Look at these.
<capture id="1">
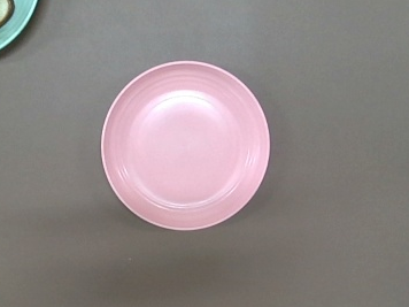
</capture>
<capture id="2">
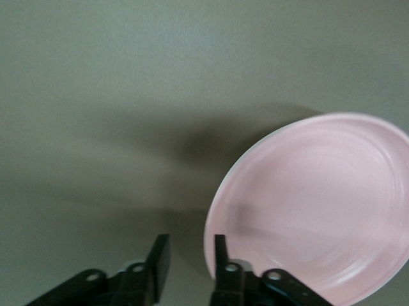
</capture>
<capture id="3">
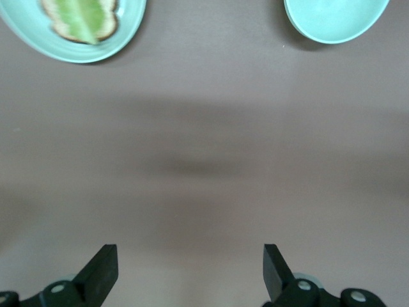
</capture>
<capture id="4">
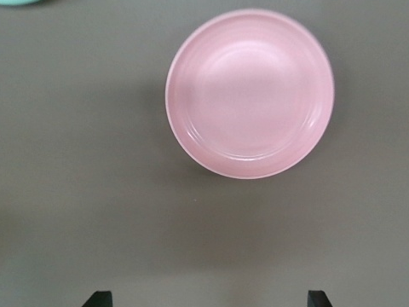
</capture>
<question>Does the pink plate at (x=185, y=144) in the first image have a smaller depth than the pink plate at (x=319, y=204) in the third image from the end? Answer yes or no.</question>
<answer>No</answer>
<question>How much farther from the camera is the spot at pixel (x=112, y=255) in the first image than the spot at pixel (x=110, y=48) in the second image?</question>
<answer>362 mm</answer>
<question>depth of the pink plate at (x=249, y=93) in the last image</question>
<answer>406 mm</answer>
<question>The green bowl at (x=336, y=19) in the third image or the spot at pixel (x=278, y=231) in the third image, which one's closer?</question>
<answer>The green bowl at (x=336, y=19) in the third image</answer>
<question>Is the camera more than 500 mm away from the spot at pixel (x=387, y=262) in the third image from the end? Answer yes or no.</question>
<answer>No</answer>
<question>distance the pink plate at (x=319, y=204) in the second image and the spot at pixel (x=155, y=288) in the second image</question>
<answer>163 mm</answer>
